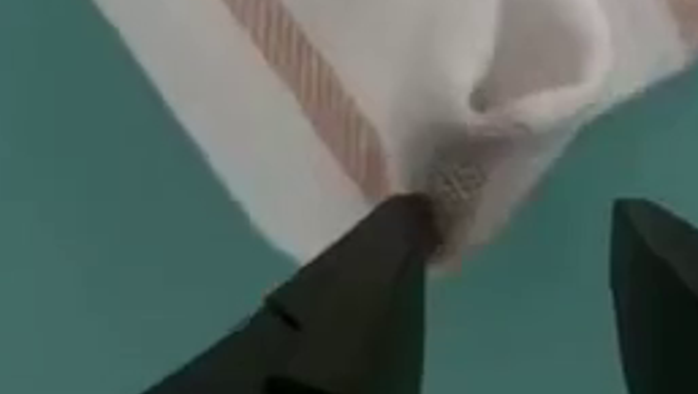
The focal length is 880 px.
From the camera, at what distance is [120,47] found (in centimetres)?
17.0

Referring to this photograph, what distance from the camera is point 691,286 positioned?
0.254 feet

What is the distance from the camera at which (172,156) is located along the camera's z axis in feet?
0.568

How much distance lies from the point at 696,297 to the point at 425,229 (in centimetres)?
3.8

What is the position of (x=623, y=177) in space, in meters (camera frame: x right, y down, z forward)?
(0.049, -0.003, 0.155)

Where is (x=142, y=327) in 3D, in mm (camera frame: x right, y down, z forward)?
(-40, 25, 182)

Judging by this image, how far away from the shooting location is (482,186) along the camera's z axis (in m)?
0.116

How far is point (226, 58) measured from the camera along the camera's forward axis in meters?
0.126

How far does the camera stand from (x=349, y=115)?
4.75 inches

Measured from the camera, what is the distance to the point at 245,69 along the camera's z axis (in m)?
0.125

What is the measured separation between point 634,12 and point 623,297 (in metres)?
0.048

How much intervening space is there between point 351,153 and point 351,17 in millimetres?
18

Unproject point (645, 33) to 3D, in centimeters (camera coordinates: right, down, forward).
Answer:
(4.3, -2.4, 12.4)

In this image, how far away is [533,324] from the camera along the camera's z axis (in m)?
0.164

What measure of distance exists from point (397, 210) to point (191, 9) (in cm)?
4.7

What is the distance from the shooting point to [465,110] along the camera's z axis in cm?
11.3
